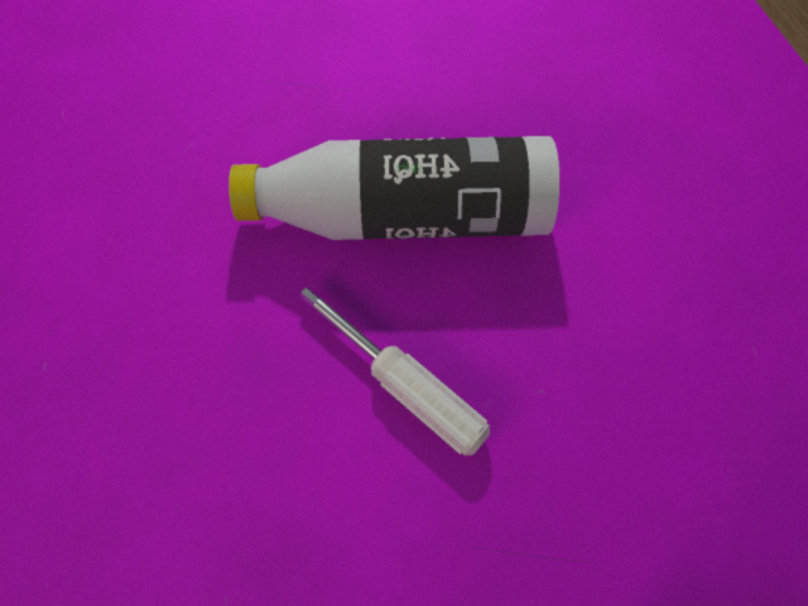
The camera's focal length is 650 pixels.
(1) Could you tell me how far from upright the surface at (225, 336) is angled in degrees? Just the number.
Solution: 90
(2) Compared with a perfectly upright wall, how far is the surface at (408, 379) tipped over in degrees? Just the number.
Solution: 83
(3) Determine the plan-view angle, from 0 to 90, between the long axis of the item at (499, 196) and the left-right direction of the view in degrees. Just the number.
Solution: 2
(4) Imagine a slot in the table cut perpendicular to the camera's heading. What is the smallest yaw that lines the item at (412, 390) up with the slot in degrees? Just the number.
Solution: 41
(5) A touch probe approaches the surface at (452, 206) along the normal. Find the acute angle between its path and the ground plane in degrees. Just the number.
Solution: 40
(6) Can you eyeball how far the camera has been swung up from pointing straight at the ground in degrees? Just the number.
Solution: 19
